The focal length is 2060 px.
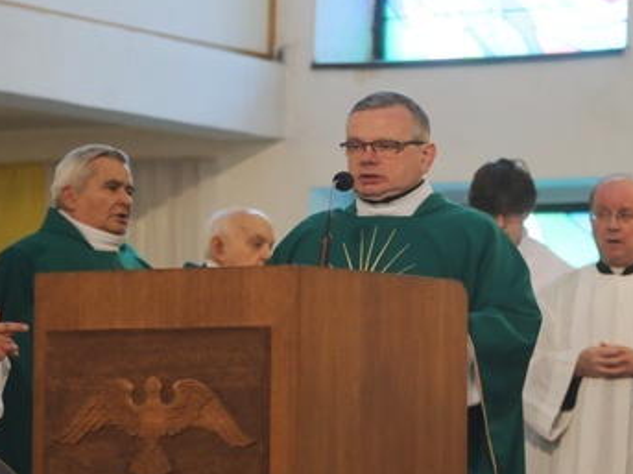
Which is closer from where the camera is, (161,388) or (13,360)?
(161,388)

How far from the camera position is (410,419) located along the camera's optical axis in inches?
181

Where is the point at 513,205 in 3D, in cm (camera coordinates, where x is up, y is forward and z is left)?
(12, 775, -74)

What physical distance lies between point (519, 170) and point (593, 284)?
594mm

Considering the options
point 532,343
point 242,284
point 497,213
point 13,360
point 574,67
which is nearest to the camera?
point 242,284

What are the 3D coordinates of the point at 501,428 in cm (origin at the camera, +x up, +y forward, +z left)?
(-50, 535, -48)

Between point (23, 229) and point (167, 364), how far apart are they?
814cm

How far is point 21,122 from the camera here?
39.3ft

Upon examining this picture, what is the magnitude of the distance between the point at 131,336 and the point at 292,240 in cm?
158

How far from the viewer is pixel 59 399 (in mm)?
4465

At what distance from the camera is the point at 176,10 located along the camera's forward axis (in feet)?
36.4

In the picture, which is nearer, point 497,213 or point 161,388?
point 161,388

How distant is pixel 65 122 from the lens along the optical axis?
11905 mm

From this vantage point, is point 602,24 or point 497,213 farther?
point 602,24

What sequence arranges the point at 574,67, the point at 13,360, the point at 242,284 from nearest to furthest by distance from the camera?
1. the point at 242,284
2. the point at 13,360
3. the point at 574,67

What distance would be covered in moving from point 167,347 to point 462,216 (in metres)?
1.54

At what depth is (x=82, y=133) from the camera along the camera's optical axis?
39.4 feet

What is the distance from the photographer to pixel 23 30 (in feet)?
33.7

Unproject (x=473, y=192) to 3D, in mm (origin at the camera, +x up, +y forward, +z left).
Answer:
(168, 7813, -595)

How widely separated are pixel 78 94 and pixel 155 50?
596 mm

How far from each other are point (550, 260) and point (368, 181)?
256 cm

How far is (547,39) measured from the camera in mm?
11331

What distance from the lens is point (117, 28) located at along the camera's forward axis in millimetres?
10764
